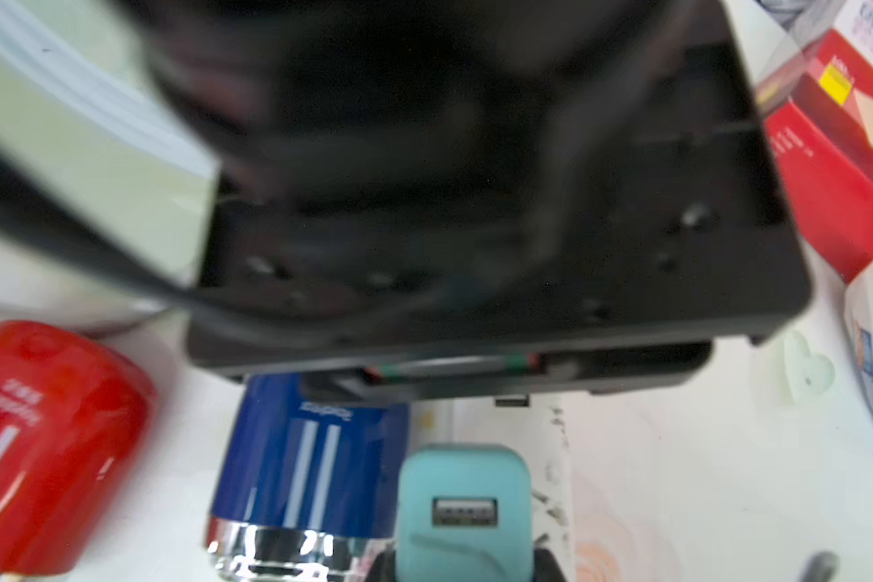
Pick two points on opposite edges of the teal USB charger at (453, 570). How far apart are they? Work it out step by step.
Real size ≈ 2.2 cm
Edges: (395, 570), (532, 570)
Size in the image = 532 - 395 = 137 px
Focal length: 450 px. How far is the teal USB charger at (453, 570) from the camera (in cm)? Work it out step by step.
Distance from the camera = focal length * real size / size in the image = 450 * 2.2 / 137 = 7.2 cm
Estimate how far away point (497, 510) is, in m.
0.076
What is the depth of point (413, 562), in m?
0.074
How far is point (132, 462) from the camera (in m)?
0.137
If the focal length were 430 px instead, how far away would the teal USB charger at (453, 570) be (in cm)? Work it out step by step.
Distance from the camera = focal length * real size / size in the image = 430 * 2.2 / 137 = 6.9 cm
